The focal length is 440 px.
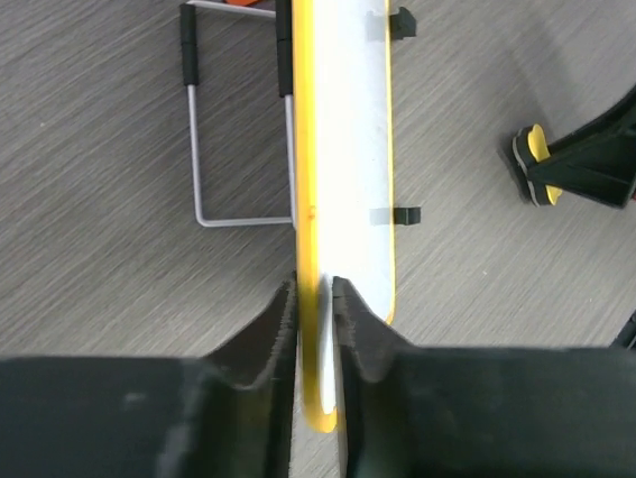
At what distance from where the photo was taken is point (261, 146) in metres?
0.32

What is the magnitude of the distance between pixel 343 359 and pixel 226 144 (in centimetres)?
25.2

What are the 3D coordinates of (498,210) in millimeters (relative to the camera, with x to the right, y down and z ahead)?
(167, -27, 401)

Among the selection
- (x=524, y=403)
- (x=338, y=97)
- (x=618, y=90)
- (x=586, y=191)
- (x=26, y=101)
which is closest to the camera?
(x=524, y=403)

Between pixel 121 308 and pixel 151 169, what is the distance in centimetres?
9.3

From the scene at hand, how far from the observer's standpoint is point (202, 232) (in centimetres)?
30.7

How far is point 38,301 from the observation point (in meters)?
0.27

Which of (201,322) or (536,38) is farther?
(536,38)

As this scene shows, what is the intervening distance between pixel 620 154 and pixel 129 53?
1.202ft

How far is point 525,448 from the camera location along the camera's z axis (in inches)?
1.23

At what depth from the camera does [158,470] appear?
31 millimetres

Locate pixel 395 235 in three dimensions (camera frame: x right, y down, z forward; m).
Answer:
(0.064, -0.003, 0.362)

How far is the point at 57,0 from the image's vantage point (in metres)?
0.27

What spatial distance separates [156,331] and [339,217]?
0.638ft

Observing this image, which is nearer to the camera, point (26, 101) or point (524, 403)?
point (524, 403)

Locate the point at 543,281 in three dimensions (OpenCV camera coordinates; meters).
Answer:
(0.220, 0.041, 0.422)

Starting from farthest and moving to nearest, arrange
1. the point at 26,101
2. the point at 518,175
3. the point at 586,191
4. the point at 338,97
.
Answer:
the point at 518,175 > the point at 586,191 > the point at 26,101 > the point at 338,97

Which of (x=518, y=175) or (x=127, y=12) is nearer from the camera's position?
(x=127, y=12)

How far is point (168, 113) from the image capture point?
0.30m

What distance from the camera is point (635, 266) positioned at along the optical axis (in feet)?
1.55

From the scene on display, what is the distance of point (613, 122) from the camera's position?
358 millimetres

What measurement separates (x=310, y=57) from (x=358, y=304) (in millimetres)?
77

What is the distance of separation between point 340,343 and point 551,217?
1.319ft
